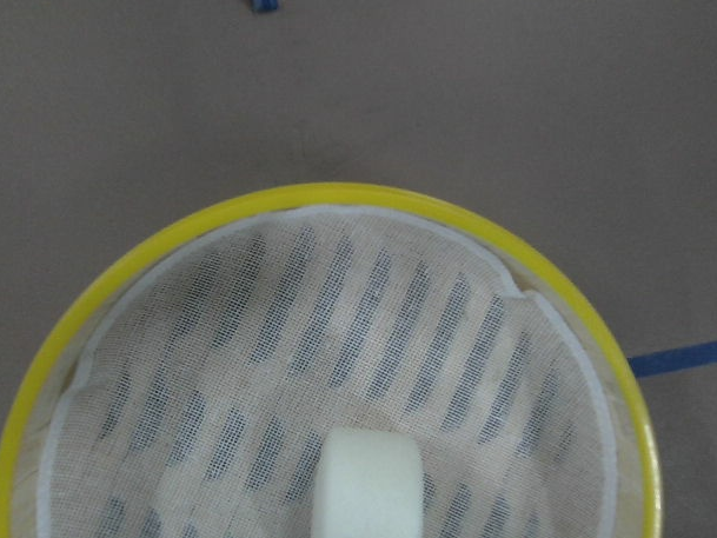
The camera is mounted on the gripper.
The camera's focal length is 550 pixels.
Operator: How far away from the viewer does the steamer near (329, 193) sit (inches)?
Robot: roughly 7.3 inches
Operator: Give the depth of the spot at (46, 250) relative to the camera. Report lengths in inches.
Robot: roughly 9.1 inches
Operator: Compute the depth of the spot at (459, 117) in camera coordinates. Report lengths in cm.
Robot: roughly 23.9 centimetres
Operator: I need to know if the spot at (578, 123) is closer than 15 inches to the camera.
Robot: yep
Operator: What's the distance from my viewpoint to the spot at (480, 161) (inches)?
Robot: roughly 9.5 inches
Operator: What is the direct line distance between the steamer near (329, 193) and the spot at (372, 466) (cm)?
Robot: roughly 8.9 centimetres
